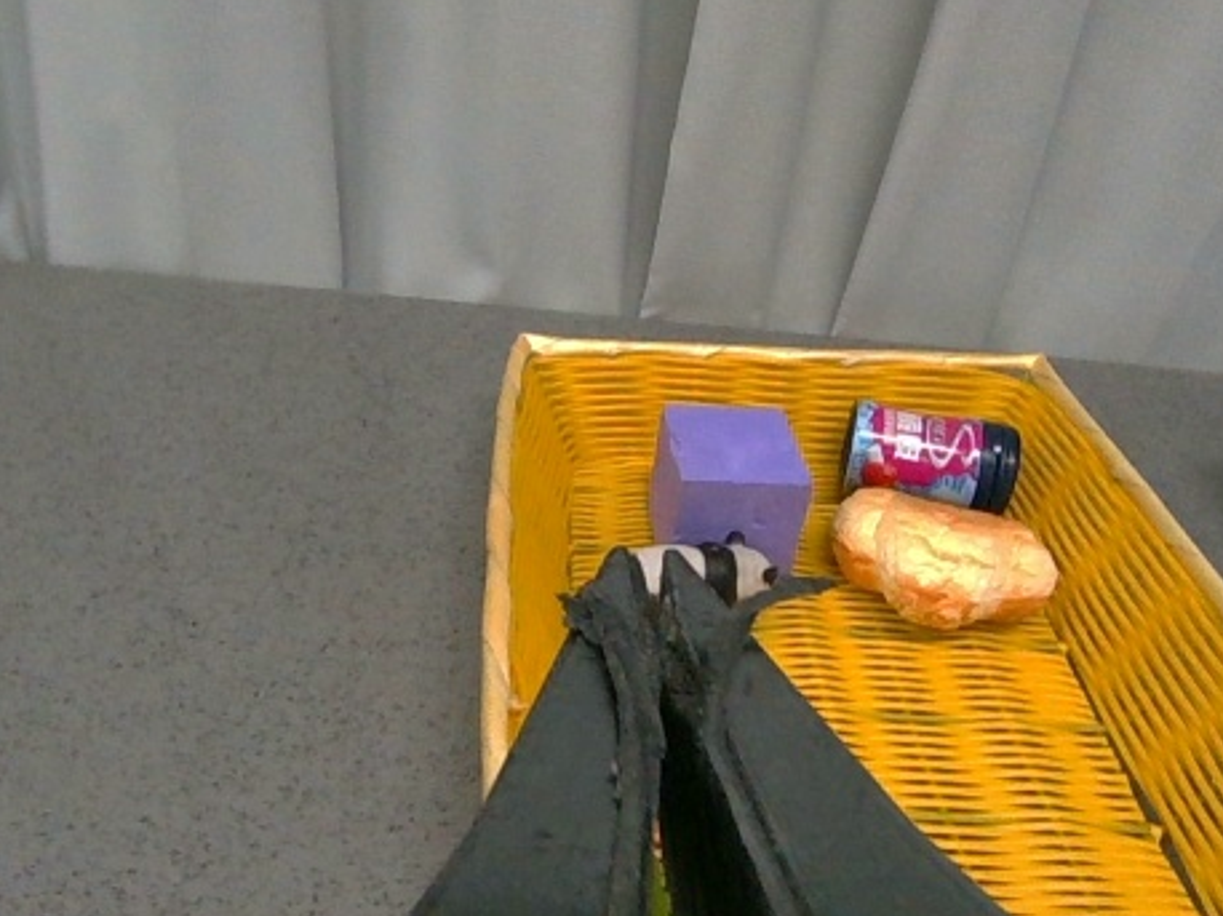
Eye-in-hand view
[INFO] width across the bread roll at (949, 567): 5.3 cm.
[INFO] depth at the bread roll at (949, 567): 44.4 cm.
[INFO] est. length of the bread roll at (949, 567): 9.2 cm.
